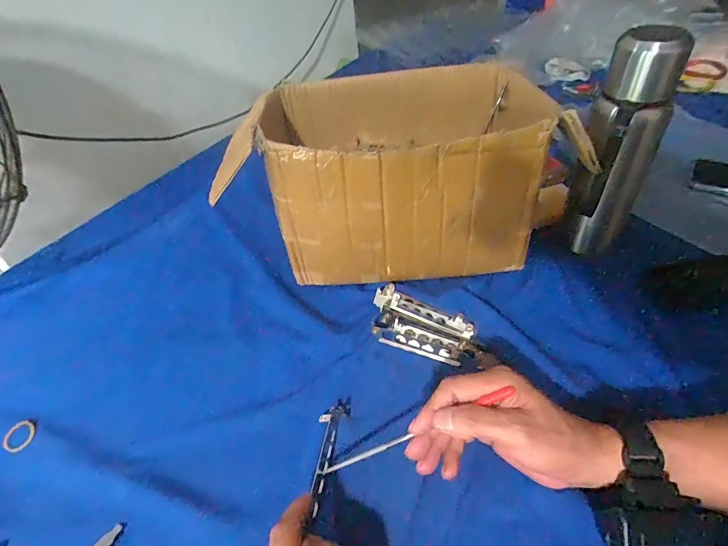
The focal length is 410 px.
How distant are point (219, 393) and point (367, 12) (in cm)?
108.6

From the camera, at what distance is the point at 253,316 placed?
0.504m

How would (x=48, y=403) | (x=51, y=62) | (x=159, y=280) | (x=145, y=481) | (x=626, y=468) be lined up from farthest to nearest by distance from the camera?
1. (x=51, y=62)
2. (x=159, y=280)
3. (x=48, y=403)
4. (x=145, y=481)
5. (x=626, y=468)

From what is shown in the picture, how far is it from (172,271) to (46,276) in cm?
19.5

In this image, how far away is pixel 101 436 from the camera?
16.28 inches

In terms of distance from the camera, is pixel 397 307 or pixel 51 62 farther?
pixel 51 62

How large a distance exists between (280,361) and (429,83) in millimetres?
398

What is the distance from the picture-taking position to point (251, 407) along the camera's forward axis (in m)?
0.427

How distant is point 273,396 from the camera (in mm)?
433

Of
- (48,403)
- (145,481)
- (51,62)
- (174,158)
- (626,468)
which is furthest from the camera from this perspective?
(174,158)

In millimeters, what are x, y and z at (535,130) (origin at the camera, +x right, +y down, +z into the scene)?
(163, -135, 393)

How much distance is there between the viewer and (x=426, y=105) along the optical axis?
1.910 feet

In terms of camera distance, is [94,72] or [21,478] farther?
[94,72]

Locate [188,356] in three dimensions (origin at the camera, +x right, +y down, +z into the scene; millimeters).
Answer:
(-204, 97, 479)

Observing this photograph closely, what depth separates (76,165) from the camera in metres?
0.879

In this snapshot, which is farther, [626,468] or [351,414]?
[351,414]

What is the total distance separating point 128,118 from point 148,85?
3.34 inches

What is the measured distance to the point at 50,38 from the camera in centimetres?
76.3

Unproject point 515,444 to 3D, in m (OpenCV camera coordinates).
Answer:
(0.107, 0.121, 0.292)

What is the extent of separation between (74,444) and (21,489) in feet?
0.169

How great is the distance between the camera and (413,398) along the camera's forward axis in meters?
0.415

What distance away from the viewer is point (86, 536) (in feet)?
1.148

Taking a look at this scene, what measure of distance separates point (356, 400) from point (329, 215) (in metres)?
0.192
